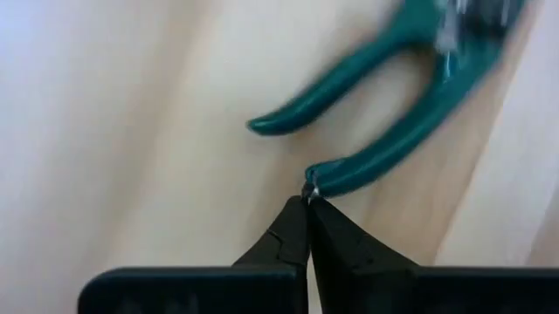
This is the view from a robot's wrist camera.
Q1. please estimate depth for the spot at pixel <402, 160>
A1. around 131 mm

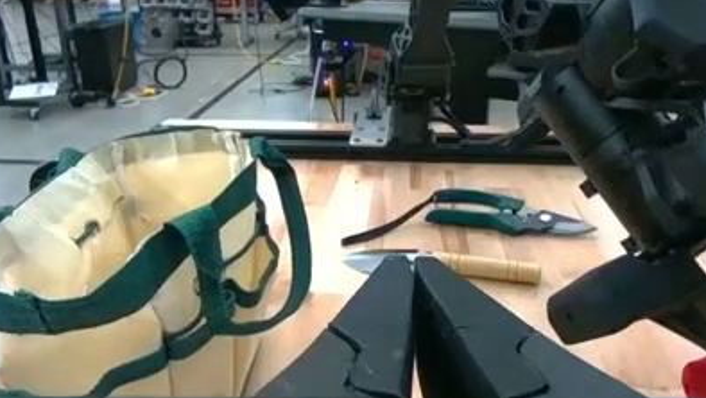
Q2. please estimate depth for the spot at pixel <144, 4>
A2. around 4362 mm

